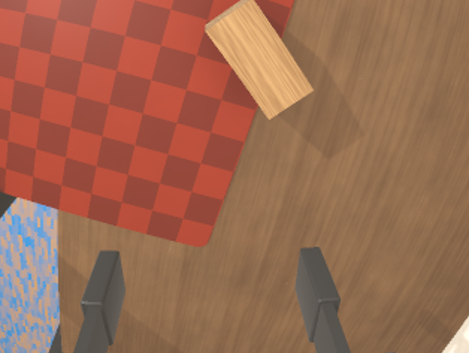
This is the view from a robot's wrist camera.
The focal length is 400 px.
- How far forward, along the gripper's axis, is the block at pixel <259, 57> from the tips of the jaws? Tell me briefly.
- 0.177 m from the fingertips.
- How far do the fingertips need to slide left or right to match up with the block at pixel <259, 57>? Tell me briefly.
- Maybe 0.037 m to the right.
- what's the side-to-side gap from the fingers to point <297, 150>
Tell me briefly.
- 0.086 m to the right, roughly.
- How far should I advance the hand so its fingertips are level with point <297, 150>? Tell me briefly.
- Roughly 0.238 m ahead of the tips.
